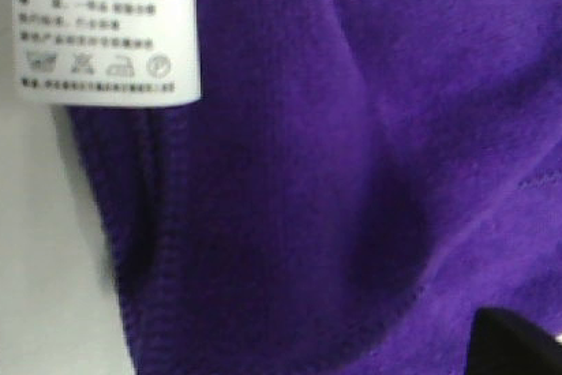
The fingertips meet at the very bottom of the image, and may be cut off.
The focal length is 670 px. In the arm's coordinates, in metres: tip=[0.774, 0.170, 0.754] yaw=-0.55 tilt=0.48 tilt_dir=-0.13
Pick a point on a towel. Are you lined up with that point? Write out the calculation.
Towel: pixel (367, 157)
Spot straight below the gripper: (216, 348)
Offset right in the picture ~ 0.037 m
Offset up in the picture ~ 0.033 m
Picture right, in the arm's axes = (cos(yaw), sin(yaw)) = (cos(-0.55), sin(-0.55)) = (0.853, -0.523)
Picture up, in the arm's axes = (-sin(yaw), cos(yaw)) = (0.523, 0.853)
Move = offset right * picture right + offset up * picture up = 0.037 * (0.853, -0.523) + 0.033 * (0.523, 0.853) = (0.049, 0.009) m
Target = tip + move = (0.774, 0.170) + (0.049, 0.009) = (0.823, 0.179) m
Distance to move = sqrt(0.049**2 + 0.009**2) = 0.050 m
Lined up (within 0.02 m)? 0.050 >= 0.02, so no
